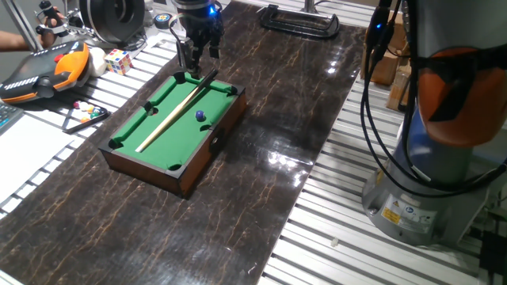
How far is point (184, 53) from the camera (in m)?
0.73
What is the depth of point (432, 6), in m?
0.46
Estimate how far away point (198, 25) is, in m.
0.72
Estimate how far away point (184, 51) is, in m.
0.73
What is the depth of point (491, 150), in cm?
50.1
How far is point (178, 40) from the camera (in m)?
0.73
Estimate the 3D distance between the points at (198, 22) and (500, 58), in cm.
50.8
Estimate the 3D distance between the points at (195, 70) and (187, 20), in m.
0.11
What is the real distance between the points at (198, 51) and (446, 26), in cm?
47.0
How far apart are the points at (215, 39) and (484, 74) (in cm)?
53.2
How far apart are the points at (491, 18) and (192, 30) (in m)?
0.51
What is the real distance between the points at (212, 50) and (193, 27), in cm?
13.1
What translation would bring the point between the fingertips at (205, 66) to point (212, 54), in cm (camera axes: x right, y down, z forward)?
1.4, -3.5, 2.3
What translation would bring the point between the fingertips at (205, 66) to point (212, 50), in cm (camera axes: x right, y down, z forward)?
1.5, -4.2, 1.4
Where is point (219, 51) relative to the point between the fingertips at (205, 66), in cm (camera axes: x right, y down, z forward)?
3.0, -3.7, 1.2
